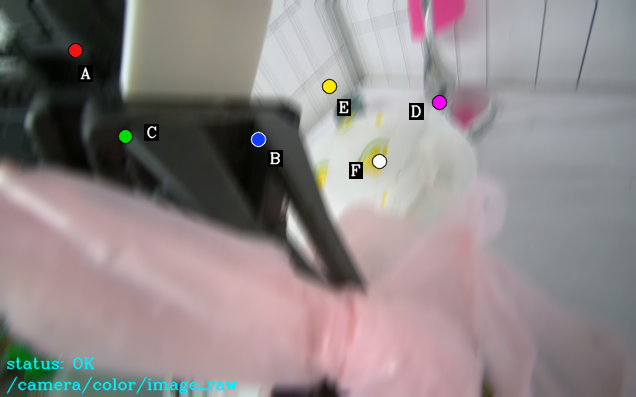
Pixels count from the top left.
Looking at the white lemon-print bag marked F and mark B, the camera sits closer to mark B.
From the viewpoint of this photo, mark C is 7 centimeters away.
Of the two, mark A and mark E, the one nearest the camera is mark A.
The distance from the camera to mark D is 40 centimeters.
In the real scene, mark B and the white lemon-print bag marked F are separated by 38 centimeters, point to point.
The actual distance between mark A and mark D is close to 47 centimeters.
